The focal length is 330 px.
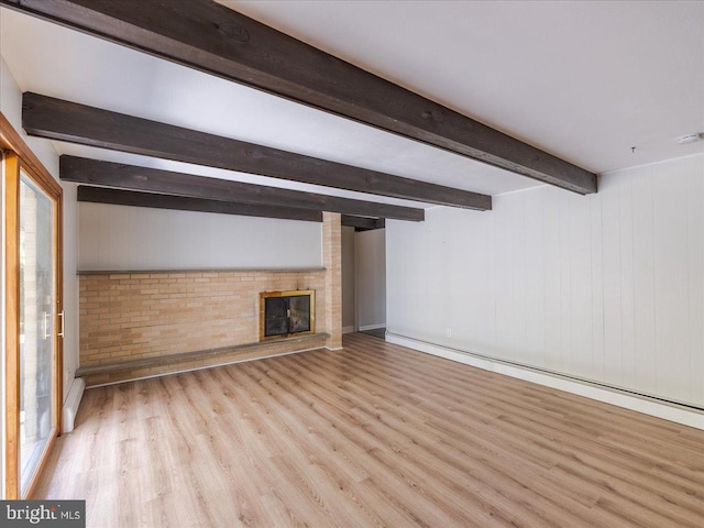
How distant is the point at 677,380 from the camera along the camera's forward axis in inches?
128

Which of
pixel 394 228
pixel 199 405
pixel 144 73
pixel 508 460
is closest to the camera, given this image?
pixel 144 73

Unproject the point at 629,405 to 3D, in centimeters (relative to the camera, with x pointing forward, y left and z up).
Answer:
(349, -291, -148)

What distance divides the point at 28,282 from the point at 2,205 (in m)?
0.88

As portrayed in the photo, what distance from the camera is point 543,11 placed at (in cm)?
133

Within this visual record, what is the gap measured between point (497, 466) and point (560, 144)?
2.67 metres

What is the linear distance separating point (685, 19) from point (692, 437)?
3.38m

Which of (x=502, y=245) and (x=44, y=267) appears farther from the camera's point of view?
(x=502, y=245)

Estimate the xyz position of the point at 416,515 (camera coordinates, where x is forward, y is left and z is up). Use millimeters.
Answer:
(2020, -391, -1525)

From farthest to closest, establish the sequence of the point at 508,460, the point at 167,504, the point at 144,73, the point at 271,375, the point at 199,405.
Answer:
the point at 271,375
the point at 199,405
the point at 508,460
the point at 167,504
the point at 144,73

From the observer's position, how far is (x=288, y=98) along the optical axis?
5.55 feet

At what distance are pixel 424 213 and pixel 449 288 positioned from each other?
4.78 ft

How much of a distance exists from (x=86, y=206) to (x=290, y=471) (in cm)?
425

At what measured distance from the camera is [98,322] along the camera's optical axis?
4367 millimetres

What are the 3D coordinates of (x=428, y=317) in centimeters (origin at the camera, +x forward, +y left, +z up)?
(605, -139, -97)

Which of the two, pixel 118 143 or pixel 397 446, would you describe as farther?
pixel 397 446

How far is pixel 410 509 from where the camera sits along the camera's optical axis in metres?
2.07

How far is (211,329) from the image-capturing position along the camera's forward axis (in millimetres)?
5176

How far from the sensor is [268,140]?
2748mm

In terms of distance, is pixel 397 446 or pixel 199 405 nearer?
pixel 397 446

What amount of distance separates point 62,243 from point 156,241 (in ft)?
5.35

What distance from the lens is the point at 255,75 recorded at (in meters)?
1.46

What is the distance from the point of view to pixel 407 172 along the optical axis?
368cm
